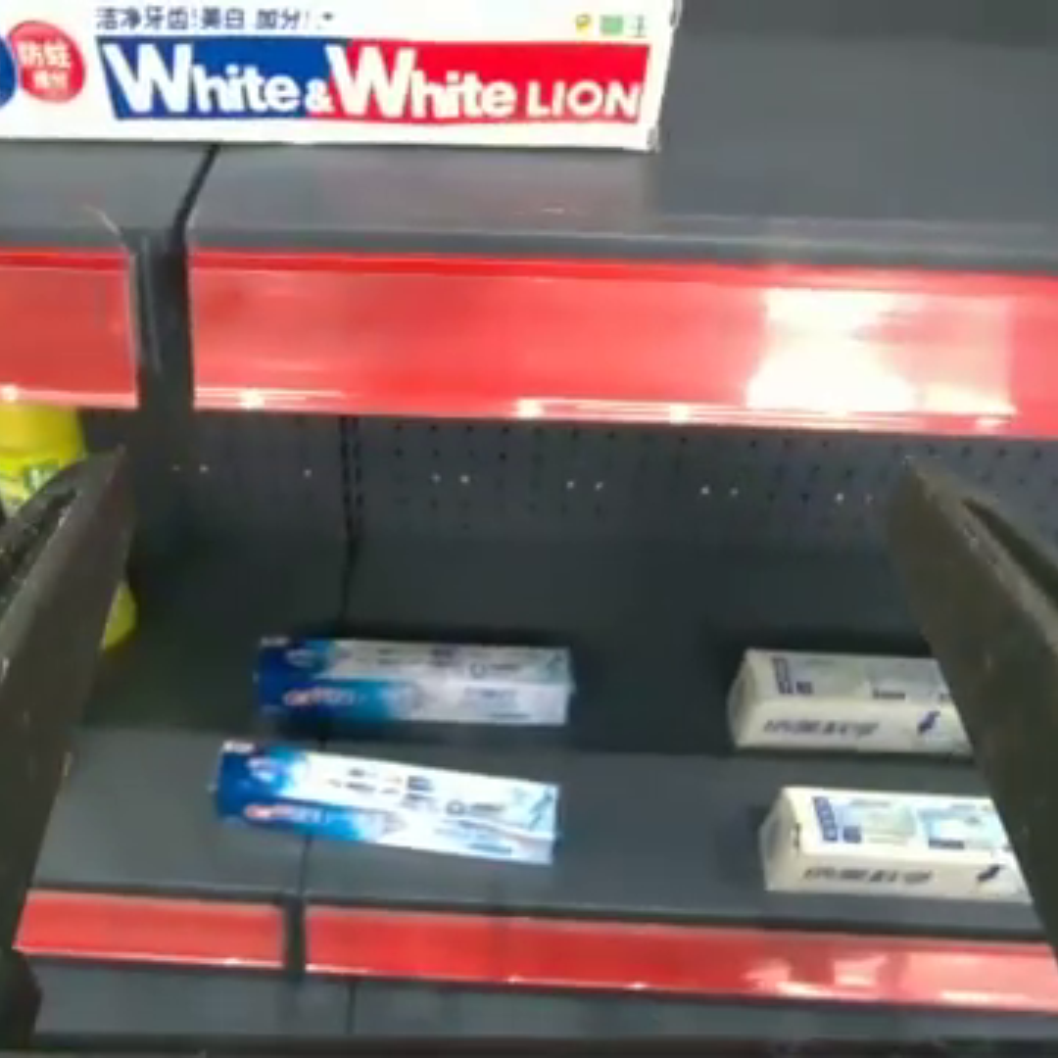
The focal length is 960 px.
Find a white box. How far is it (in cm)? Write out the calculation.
Location: (856, 841)
Edge pixels: (893, 893), (898, 793)
Span in the image = √((898 − 893)² + (893 − 793)²) = 100 px
Real span ≈ 5.8 cm
Depth = focal length × real span ÷ span in the image = 960 × 5.8 ÷ 100 = 55.7 cm
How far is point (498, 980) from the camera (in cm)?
56.9
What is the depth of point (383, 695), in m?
0.620
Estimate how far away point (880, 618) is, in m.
0.700
